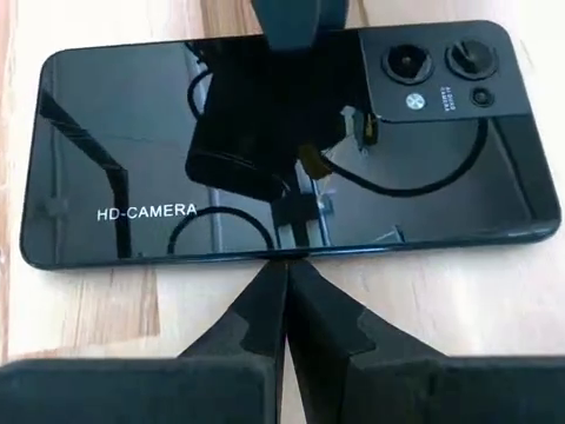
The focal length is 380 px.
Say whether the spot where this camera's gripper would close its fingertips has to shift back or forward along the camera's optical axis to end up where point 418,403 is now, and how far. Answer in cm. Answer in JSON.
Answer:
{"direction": "back", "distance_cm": 6.9}

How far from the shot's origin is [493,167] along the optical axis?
122mm

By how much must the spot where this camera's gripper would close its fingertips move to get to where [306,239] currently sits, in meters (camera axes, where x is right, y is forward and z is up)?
(0.006, 0.003, 0.011)

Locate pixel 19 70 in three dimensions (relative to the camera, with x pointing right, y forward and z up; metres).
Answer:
(-0.097, 0.132, 0.052)

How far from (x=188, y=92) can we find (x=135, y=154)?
2.7cm

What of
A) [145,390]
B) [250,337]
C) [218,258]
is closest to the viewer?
[145,390]

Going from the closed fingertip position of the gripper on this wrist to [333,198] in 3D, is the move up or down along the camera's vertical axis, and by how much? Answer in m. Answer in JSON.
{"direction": "up", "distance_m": 0.023}

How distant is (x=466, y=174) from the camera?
12.1 cm

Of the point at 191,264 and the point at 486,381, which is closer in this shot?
the point at 486,381

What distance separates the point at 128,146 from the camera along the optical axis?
0.119 metres

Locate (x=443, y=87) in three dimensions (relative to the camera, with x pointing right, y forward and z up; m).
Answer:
(0.051, 0.127, 0.040)

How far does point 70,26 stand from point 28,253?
0.284 ft

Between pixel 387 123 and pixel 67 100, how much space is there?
10.5 centimetres

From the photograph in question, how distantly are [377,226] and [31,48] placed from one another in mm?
138

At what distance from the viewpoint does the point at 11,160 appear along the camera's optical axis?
0.406 ft

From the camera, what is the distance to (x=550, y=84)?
0.138 meters

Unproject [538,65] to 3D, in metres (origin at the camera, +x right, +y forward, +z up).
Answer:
(0.088, 0.139, 0.051)

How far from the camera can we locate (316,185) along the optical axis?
0.117 metres

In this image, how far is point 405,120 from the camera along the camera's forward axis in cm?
12.4

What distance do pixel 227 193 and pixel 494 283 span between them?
3.33 inches

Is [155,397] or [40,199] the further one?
[40,199]

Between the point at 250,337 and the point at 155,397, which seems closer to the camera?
the point at 155,397

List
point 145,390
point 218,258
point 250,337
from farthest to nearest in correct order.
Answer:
point 218,258, point 250,337, point 145,390

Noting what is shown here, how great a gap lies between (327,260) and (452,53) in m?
0.079

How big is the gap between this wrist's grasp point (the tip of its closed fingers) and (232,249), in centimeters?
1.8

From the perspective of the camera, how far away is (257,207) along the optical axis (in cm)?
11.4

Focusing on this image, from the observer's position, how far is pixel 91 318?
0.363ft
